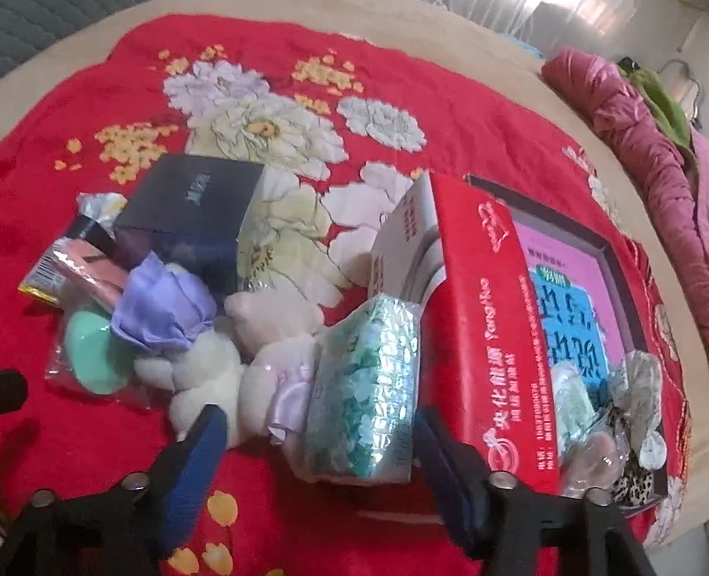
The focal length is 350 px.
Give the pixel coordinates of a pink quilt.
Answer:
[698, 215]

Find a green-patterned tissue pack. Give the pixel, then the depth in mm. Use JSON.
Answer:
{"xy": [364, 385], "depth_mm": 125}

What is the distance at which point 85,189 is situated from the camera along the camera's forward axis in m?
0.219

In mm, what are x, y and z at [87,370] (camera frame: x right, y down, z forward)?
(-136, 40, 137)

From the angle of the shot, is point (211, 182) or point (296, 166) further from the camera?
point (296, 166)

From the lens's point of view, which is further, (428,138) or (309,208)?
(428,138)

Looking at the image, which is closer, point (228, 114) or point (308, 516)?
point (308, 516)

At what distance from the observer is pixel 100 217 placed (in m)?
0.188

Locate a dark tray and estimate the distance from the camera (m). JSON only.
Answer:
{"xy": [614, 272], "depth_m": 0.335}

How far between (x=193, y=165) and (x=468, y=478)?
0.214m

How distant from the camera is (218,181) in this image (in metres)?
0.187

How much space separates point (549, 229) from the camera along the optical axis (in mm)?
340

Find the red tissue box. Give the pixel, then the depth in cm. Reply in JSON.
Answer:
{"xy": [489, 328], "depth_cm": 14.2}

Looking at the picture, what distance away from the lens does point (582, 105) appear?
2.629 ft

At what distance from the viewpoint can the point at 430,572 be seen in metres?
0.147

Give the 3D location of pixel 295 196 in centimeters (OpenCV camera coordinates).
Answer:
(-4.5, -7.3, 26.9)

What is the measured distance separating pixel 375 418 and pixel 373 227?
0.585ft

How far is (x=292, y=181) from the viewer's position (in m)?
0.278

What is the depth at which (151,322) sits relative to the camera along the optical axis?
140 mm

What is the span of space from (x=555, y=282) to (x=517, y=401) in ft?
0.758

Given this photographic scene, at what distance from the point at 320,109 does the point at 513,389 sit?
35.3 cm
